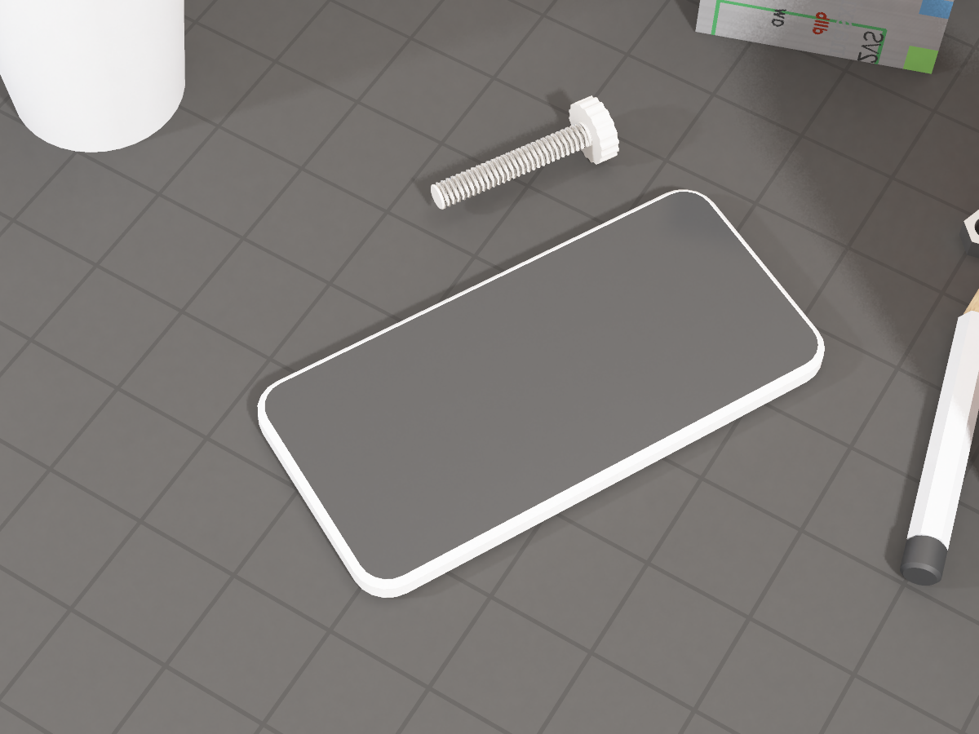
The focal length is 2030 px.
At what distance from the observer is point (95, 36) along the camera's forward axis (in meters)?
0.55

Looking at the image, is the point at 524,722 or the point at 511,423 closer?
the point at 524,722

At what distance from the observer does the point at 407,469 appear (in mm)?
536

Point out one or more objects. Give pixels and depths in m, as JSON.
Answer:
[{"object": "phone", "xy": [535, 390], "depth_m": 0.550}]

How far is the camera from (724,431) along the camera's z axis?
1.815ft

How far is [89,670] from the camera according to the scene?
0.51 m

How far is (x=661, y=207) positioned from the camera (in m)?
0.58

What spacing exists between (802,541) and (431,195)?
5.75 inches

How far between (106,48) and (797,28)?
0.683 ft

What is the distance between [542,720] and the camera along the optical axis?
0.51 meters

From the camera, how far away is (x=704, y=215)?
1.910ft

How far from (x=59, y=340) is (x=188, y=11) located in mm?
125

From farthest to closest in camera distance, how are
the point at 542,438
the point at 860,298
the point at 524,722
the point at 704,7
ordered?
the point at 704,7 > the point at 860,298 > the point at 542,438 > the point at 524,722

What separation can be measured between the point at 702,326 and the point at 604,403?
0.123 ft

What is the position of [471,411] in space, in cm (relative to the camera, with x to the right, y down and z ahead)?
(-0.5, 1.2, 54.6)

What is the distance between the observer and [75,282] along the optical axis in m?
0.58

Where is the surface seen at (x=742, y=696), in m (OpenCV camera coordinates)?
(0.064, 0.083, 0.512)

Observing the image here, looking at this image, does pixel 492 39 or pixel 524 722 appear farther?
pixel 492 39
